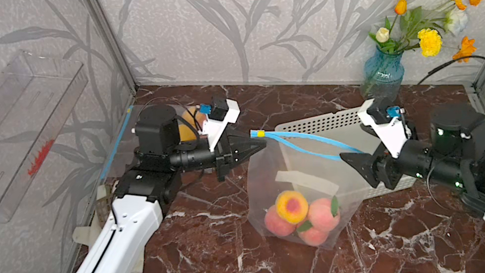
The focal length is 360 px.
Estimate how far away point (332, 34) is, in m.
1.138
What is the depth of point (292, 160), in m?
0.941
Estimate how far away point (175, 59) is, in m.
1.191
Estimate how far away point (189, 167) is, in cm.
63.5
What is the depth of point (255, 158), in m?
0.710
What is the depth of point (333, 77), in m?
1.265
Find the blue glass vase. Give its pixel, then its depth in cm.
(382, 75), 110.2 cm
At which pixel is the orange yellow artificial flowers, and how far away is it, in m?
(422, 31), 0.946 m
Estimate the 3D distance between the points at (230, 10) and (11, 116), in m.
0.594
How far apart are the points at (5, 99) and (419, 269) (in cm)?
96.9
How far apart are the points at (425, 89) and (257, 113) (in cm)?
56.8
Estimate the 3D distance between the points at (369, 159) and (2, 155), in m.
0.716
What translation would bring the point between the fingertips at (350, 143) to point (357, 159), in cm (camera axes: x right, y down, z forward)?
-0.1, 2.1, -7.0
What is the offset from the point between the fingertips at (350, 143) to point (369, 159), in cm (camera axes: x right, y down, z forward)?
1.4, 1.8, -8.7
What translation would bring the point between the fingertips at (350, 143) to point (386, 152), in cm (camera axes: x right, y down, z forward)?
3.9, 0.7, -9.3
